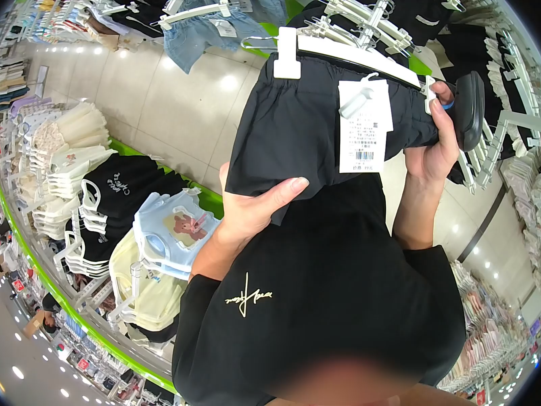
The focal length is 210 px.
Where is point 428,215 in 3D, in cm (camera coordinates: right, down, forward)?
(28.0, 2.2, 28.8)

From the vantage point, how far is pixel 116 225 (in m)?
0.782

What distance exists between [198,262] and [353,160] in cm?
34.9

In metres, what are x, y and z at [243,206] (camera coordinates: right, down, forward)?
(-0.031, 0.004, 0.237)

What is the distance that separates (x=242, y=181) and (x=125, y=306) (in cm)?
83.0

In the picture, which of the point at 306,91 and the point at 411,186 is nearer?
the point at 306,91

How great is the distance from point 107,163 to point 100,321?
0.831m

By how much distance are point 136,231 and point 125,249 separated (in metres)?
0.115

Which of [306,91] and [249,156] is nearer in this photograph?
[306,91]

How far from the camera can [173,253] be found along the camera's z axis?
2.527 ft

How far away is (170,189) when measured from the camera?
1.039 metres

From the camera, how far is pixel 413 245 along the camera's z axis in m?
0.333

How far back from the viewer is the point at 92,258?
0.744 meters

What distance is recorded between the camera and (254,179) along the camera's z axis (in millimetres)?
212

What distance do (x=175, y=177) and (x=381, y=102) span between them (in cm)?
118.8

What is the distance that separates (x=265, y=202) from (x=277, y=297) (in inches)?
4.43

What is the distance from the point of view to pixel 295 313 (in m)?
0.203

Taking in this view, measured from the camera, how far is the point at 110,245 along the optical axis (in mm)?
791

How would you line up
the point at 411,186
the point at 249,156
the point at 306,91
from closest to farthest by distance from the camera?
the point at 306,91
the point at 249,156
the point at 411,186

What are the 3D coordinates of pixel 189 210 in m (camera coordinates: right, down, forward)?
(-0.423, 0.038, 1.027)

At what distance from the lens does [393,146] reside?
0.671 ft

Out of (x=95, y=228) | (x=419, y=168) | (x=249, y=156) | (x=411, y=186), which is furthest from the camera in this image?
(x=95, y=228)

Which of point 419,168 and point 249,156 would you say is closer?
point 249,156
